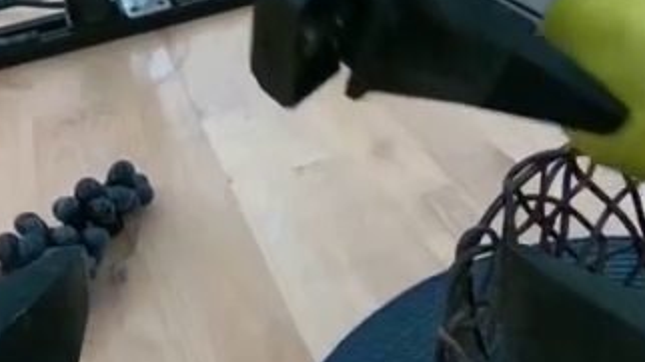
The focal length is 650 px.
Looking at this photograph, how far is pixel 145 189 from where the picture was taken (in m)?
0.43

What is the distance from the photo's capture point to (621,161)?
0.676 ft

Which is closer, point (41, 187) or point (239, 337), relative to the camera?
point (239, 337)

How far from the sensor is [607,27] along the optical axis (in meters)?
0.20

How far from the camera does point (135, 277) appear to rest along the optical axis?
393 mm

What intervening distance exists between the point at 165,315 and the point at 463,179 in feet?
0.70

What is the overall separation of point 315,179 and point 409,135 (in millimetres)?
83

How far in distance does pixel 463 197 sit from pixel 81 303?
359 millimetres

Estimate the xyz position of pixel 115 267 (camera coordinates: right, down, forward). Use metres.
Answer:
(-0.132, 0.055, 0.400)

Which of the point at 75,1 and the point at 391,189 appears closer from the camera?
the point at 391,189

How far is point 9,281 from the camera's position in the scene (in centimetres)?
8.4

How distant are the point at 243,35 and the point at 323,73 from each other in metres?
0.47

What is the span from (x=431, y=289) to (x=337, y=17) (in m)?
0.22

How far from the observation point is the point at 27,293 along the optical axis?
0.08m

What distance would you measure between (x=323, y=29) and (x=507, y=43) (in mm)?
52

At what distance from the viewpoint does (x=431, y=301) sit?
366 mm

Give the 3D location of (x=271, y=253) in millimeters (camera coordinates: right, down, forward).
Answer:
(-33, 45, 403)

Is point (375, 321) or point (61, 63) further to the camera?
point (61, 63)

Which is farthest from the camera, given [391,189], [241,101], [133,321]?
[241,101]

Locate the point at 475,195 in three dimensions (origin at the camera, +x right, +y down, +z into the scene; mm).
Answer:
(96, 9, 435)

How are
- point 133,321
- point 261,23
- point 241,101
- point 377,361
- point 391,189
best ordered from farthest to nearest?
point 241,101 → point 391,189 → point 133,321 → point 377,361 → point 261,23

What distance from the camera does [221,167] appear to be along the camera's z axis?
0.48m

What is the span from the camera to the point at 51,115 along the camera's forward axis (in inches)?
21.84
